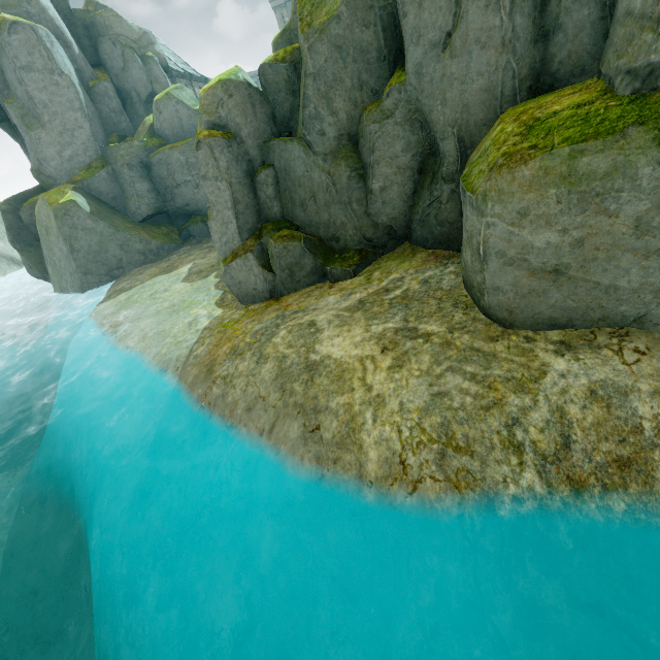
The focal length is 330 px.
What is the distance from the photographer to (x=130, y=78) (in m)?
24.3

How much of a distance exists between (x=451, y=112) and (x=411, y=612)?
8.08 metres

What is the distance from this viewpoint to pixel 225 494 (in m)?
6.30

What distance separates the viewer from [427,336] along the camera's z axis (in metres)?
5.69

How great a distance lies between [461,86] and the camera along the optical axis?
5.77 metres

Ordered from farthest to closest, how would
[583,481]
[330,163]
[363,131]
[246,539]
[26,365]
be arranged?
[26,365]
[330,163]
[363,131]
[246,539]
[583,481]

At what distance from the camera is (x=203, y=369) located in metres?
8.45

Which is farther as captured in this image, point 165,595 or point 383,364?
point 165,595

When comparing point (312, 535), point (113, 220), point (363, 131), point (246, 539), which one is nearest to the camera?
point (312, 535)

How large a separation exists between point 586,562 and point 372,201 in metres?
7.59

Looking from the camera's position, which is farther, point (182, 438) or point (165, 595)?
point (182, 438)

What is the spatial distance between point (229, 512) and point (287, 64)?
10308 mm

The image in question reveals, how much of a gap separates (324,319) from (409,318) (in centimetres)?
199

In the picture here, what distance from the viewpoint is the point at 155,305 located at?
13914 millimetres

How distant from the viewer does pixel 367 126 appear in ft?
23.9

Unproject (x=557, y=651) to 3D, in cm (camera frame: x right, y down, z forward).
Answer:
(278, 392, 403)

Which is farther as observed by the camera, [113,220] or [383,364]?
[113,220]

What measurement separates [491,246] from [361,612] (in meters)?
5.45

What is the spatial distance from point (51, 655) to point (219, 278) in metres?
13.6

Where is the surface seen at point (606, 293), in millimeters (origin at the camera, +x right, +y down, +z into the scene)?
(3677, -486, 4383)

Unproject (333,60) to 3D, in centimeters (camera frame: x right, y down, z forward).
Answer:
(8, -599, 733)

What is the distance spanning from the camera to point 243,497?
6051mm

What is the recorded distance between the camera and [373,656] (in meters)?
4.50
